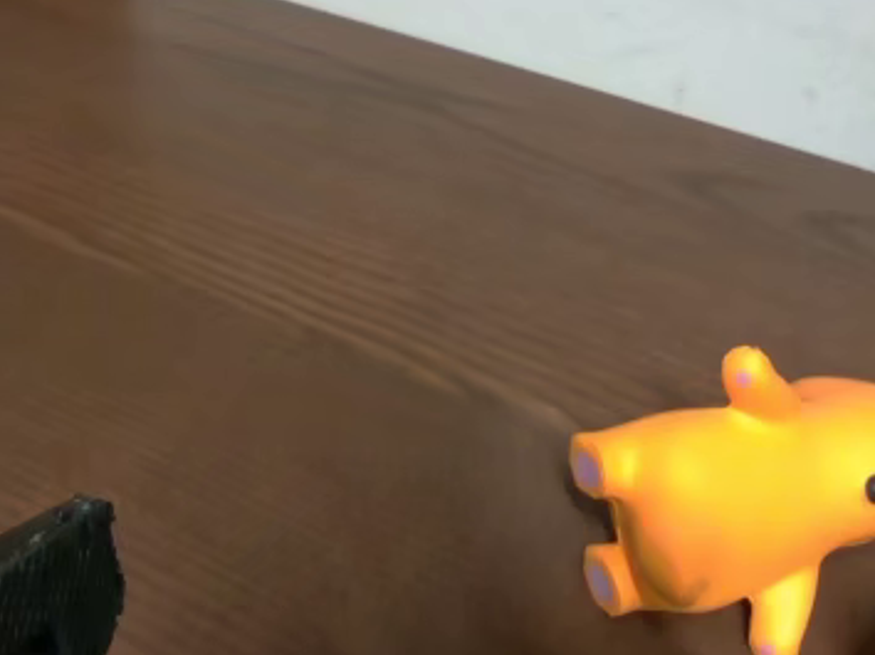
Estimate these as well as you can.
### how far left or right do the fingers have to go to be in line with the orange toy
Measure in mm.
From here, 82 mm right.

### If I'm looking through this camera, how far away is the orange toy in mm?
It's 245 mm away.

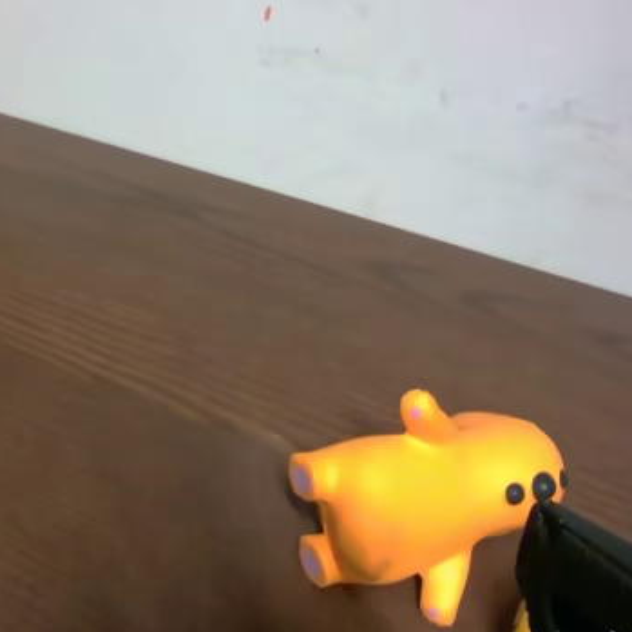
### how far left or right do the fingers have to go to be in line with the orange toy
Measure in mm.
From here, 82 mm right.

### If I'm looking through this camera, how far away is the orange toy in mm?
It's 245 mm away.

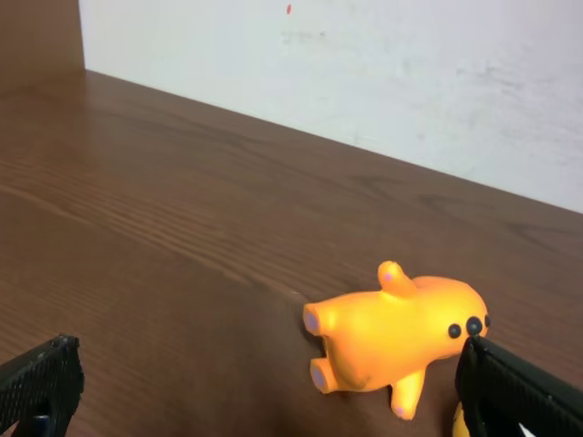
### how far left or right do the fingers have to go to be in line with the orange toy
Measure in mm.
From here, 82 mm right.

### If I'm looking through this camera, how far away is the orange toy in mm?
It's 245 mm away.

